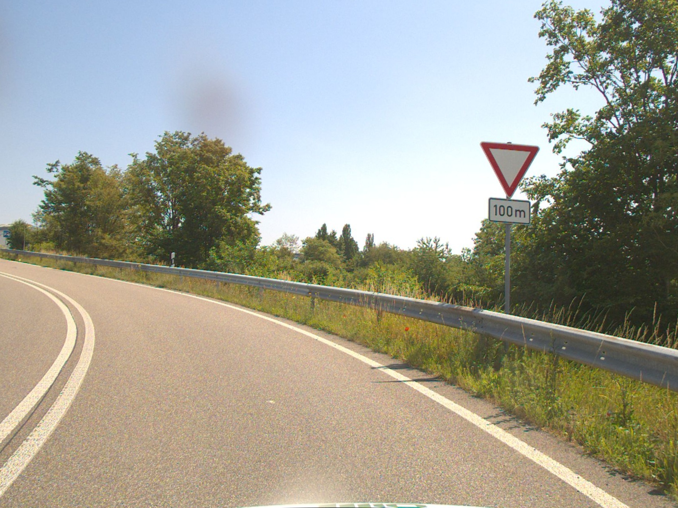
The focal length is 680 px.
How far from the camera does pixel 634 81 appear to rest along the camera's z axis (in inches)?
510

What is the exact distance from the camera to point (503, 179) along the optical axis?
931 centimetres

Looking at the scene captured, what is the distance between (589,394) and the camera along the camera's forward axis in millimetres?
7322

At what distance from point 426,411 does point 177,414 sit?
235 cm

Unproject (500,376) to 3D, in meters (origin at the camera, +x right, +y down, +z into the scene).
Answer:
(1.73, 1.26, 7.37)

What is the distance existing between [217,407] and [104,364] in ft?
10.1

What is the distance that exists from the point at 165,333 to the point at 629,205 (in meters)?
8.97

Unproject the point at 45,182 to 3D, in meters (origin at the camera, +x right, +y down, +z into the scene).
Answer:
(-23.29, -5.39, 54.16)

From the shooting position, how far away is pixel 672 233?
33.8 feet

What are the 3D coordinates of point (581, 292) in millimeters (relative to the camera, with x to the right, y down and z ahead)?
(3773, 566, 10675)

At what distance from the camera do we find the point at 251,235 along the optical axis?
35.6 metres

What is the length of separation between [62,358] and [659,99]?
10.7 metres

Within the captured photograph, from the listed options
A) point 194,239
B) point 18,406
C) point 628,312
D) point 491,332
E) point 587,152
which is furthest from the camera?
point 194,239

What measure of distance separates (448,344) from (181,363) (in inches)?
156

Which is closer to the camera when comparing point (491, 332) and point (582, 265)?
point (491, 332)

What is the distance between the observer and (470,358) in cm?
838

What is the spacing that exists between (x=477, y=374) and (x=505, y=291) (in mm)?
4758

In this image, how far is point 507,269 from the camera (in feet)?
44.6

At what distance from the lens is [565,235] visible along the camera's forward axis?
37.7ft

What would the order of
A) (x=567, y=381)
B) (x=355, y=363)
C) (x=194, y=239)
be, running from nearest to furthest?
(x=567, y=381)
(x=355, y=363)
(x=194, y=239)

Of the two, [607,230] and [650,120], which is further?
[607,230]

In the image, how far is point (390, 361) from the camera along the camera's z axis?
9.64 m

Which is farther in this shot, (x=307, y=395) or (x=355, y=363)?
(x=355, y=363)
